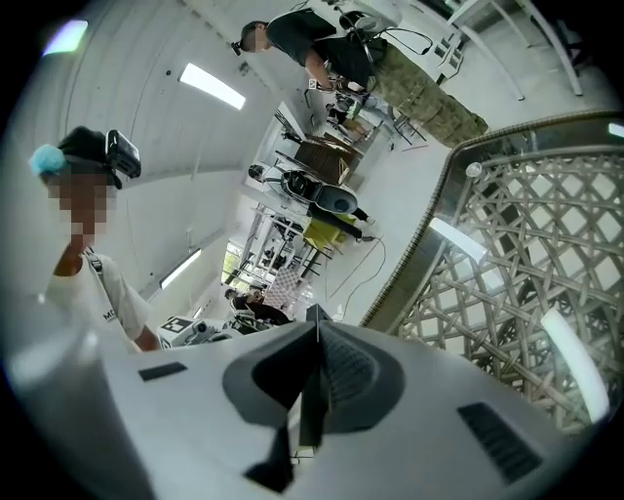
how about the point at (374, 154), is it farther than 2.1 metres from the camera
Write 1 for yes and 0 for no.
1
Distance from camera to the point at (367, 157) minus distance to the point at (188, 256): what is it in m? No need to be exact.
about 0.5 metres
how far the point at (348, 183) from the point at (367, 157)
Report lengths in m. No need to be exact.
about 0.7 metres
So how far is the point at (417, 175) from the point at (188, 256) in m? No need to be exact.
about 4.0 metres
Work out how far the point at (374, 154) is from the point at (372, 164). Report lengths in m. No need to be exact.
about 0.2 metres
